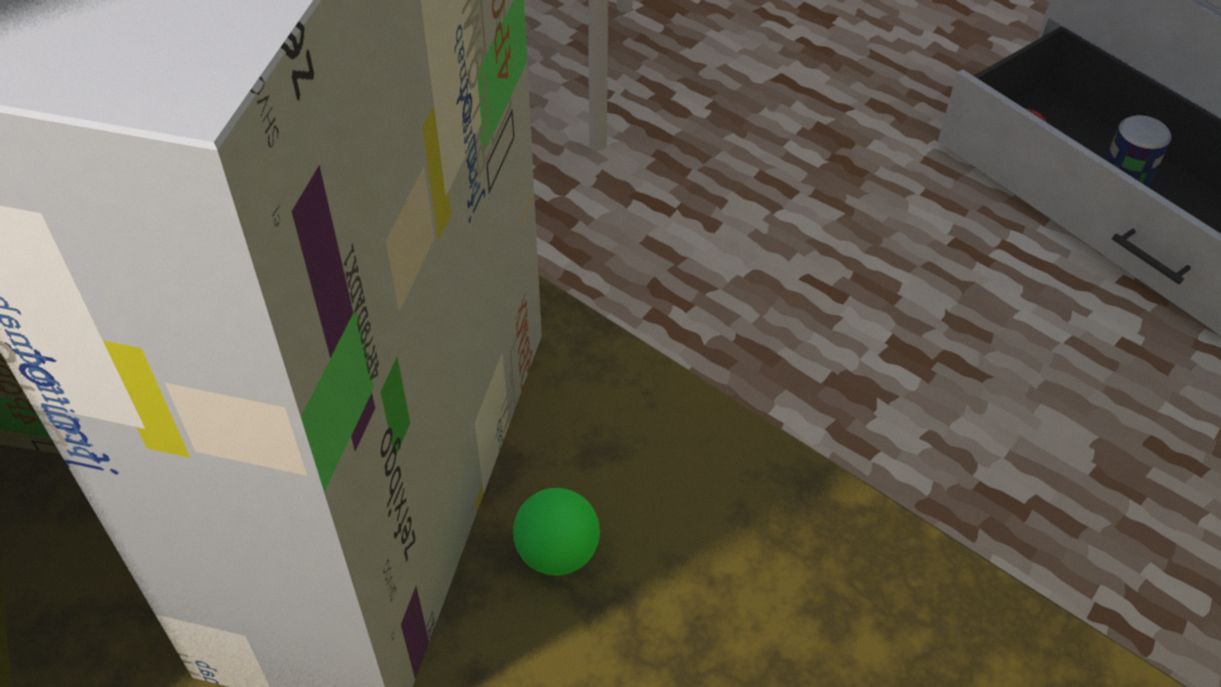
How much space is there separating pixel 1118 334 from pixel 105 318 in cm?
164.4

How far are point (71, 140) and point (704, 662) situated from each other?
24.8 centimetres

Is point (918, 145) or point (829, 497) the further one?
point (918, 145)

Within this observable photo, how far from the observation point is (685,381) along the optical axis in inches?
17.28

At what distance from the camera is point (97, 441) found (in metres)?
0.264

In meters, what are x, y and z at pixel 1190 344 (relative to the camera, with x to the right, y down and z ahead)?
(0.798, 0.002, 1.651)

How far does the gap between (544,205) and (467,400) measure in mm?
1477

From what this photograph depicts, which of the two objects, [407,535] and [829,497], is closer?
[407,535]

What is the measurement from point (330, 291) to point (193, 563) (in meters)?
0.102

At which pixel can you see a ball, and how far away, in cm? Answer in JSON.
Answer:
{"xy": [555, 531], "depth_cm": 36.8}

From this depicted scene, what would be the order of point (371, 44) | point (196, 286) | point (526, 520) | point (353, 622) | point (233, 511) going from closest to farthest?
point (196, 286)
point (371, 44)
point (233, 511)
point (353, 622)
point (526, 520)

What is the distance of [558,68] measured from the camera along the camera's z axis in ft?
6.687

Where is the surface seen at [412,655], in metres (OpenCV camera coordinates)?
(-0.058, 0.092, 0.354)

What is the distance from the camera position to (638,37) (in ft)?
6.885

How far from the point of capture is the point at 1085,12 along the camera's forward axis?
1.823m

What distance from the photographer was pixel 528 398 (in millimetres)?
433

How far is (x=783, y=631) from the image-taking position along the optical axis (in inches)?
14.75

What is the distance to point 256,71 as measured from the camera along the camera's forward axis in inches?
7.71
